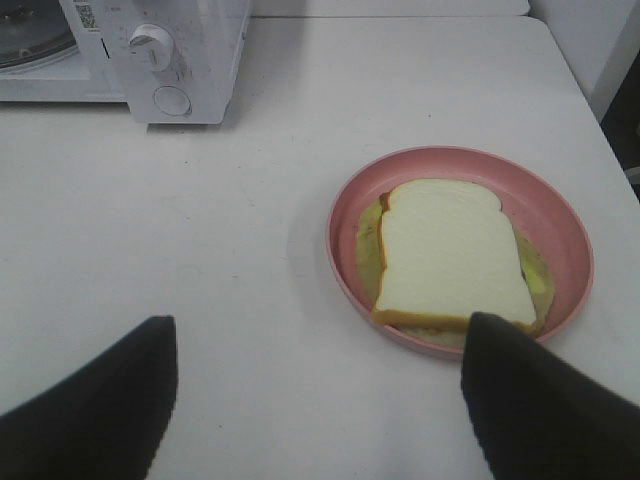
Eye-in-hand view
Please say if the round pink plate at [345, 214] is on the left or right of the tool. right
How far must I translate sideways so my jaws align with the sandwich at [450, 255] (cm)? right by 10.0
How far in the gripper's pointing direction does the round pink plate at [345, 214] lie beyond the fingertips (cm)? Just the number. 30.7
